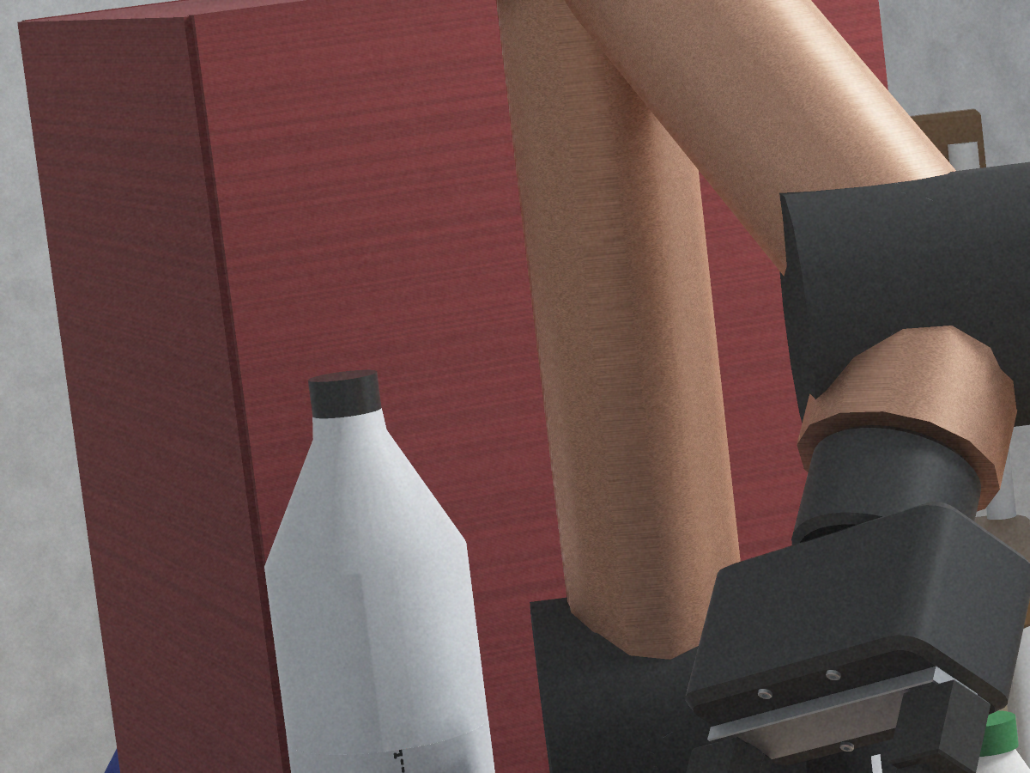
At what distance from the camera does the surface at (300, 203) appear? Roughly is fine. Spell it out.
One hundred sixty-nine centimetres.
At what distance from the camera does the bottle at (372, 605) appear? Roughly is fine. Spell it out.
One hundred sixty-two centimetres.
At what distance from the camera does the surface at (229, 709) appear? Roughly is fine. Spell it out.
One hundred seventy-nine centimetres.
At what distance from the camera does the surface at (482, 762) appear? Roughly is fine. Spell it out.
One hundred sixty-five centimetres.
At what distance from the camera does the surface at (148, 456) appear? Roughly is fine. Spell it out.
One hundred eighty-seven centimetres.
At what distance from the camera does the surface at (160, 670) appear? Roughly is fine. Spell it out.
One hundred ninety-two centimetres.
